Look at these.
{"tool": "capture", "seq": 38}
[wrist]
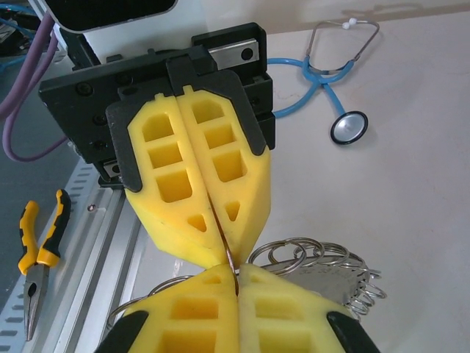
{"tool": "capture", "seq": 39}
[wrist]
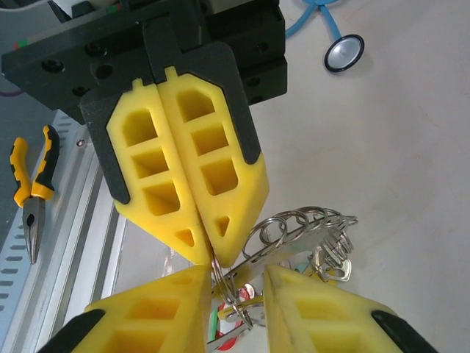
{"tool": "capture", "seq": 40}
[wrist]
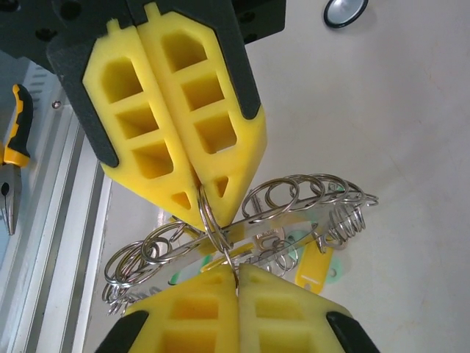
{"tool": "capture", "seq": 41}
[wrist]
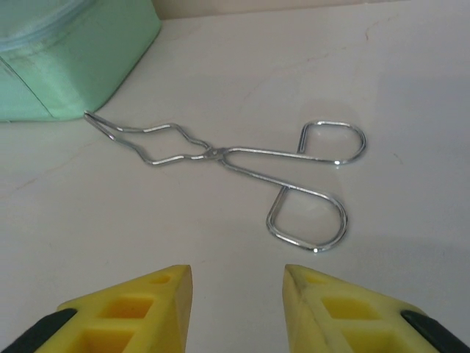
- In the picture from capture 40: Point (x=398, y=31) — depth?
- 29.2cm
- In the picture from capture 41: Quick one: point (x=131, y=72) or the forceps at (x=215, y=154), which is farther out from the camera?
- point (x=131, y=72)
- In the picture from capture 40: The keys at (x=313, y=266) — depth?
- 20.6cm
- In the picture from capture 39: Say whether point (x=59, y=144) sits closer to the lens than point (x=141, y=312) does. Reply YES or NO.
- NO
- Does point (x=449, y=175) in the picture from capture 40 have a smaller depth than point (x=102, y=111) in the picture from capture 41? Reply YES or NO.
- YES
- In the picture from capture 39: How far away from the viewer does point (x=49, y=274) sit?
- 26.7cm
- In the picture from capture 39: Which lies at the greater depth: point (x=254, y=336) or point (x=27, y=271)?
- point (x=27, y=271)
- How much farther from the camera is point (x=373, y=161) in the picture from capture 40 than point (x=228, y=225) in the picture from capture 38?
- 15.6cm
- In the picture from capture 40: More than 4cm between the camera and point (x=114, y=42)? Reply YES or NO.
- YES
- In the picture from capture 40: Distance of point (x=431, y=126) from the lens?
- 25.1cm
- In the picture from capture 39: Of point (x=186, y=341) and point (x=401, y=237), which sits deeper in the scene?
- point (x=401, y=237)
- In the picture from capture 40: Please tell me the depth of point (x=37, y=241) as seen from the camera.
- 25.4cm
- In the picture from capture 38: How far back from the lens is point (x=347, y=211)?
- 29.0cm
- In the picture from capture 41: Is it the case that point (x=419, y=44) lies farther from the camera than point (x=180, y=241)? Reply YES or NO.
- YES
